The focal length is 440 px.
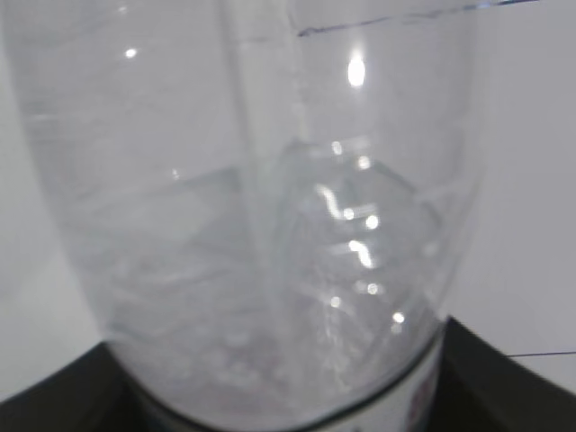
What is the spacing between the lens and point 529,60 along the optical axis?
12.81 inches

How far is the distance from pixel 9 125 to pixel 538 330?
407mm

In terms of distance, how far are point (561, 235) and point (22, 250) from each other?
0.38m

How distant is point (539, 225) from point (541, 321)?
69mm

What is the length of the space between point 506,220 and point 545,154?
56 millimetres

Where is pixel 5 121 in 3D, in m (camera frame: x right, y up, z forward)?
(-0.203, 0.055, 0.318)

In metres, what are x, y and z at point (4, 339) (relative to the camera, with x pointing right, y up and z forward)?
(-0.186, -0.092, 0.290)

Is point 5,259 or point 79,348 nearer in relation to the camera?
point 5,259

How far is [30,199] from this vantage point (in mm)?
332

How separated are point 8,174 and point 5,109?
1.88 inches

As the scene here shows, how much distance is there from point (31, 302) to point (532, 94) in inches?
15.46

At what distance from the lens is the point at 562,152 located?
1.054 ft

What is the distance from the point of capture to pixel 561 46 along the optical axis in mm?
320

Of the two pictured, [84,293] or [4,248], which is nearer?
[4,248]

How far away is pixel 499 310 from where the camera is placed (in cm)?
32.0

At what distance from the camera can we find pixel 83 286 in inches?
14.95

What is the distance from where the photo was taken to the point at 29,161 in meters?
0.34

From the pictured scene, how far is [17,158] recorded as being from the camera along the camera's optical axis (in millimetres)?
325

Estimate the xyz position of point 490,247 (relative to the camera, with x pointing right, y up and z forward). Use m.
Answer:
(0.145, -0.034, 0.321)

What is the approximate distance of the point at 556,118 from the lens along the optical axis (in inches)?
12.65

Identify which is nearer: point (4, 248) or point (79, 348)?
point (4, 248)
